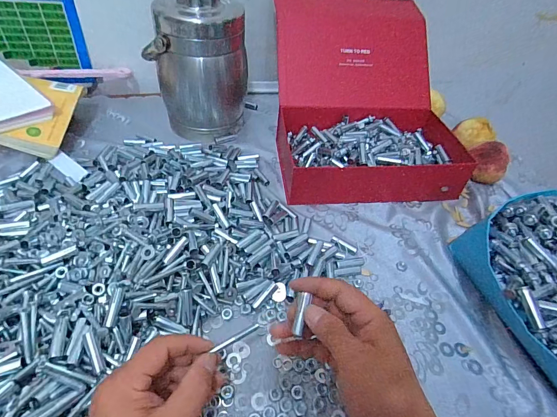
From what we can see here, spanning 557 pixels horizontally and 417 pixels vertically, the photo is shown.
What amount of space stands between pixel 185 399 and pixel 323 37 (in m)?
0.613

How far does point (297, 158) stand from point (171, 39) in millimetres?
281

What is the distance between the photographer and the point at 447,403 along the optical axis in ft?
1.178

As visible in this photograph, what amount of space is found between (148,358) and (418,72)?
649mm

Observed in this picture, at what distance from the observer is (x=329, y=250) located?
1.518 feet

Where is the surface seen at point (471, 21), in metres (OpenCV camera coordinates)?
(0.596, -0.579, 1.034)

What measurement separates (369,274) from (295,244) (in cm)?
10.8

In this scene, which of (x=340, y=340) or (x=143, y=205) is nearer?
(x=340, y=340)

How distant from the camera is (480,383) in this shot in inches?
14.86

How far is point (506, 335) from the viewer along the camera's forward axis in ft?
1.345

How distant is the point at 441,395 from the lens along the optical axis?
0.364 m

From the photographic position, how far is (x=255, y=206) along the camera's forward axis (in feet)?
1.662

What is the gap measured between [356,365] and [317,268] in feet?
0.568

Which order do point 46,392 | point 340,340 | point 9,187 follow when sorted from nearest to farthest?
point 340,340 → point 46,392 → point 9,187

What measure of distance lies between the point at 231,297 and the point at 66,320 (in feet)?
0.566

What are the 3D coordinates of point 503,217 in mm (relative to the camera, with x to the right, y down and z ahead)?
(291, 11, 439)

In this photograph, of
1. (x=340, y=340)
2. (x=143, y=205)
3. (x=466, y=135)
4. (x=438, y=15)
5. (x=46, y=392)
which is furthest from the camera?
(x=438, y=15)

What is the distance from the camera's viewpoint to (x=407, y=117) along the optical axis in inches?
25.02

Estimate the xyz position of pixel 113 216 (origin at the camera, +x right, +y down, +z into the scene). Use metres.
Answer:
(-0.211, 0.010, 0.431)

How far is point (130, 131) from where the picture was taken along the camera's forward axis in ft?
2.140

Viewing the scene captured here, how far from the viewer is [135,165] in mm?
541

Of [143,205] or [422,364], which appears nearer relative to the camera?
[422,364]

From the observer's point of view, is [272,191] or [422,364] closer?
[422,364]
